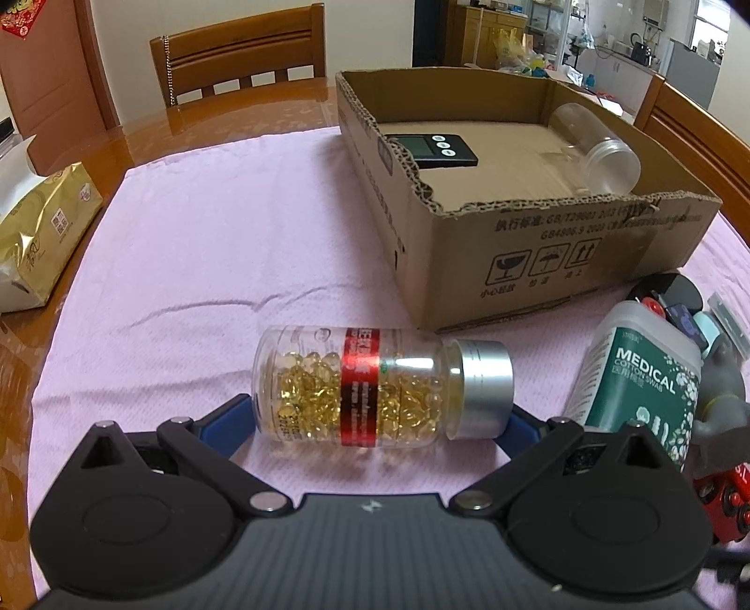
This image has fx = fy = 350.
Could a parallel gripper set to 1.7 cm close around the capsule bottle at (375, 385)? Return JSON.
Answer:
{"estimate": false}
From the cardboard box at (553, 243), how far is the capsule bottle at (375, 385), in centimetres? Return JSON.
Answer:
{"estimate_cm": 10.0}
